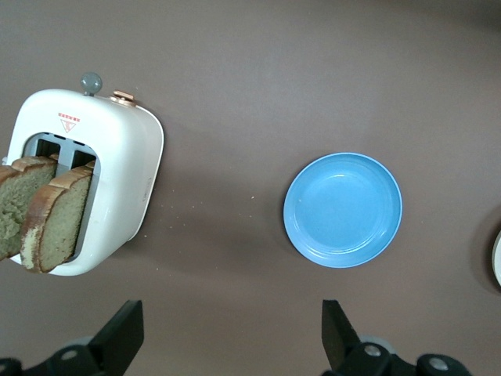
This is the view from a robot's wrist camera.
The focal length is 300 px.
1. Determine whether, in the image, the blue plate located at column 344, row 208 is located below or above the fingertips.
above
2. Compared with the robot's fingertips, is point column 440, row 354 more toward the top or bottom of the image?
bottom
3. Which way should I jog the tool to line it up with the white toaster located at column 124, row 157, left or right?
left
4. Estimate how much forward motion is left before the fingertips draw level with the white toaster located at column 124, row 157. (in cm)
20.1cm
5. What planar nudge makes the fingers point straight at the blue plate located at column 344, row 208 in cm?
16.7cm right / 0.0cm up
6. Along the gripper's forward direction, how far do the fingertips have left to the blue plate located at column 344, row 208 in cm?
36.3cm
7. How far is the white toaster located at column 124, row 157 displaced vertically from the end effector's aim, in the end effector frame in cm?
8.5cm up
